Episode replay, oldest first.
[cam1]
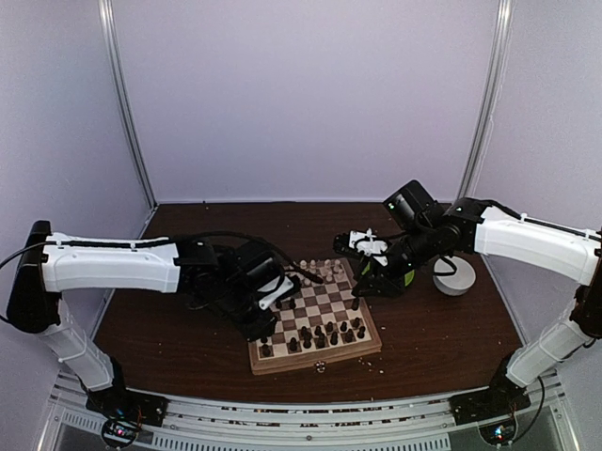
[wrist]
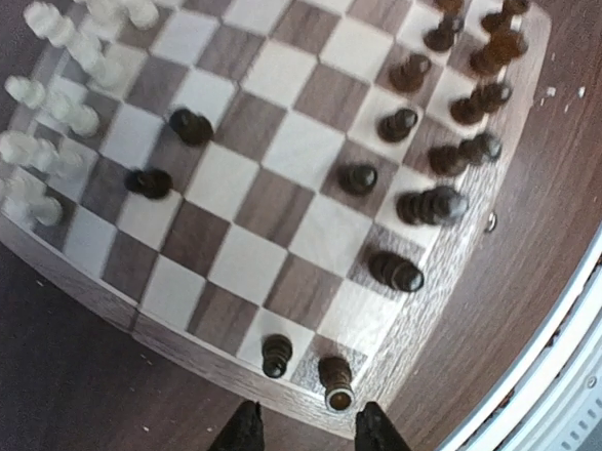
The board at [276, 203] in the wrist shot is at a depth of 162 mm.
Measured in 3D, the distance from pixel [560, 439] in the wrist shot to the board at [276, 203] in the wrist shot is 282 mm.
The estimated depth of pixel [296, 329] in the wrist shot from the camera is 164 mm.
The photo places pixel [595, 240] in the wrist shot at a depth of 182 mm.
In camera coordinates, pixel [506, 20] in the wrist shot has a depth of 140 mm.
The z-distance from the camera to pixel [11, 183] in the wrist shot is 154 mm.
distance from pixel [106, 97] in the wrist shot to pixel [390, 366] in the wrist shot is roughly 211 mm
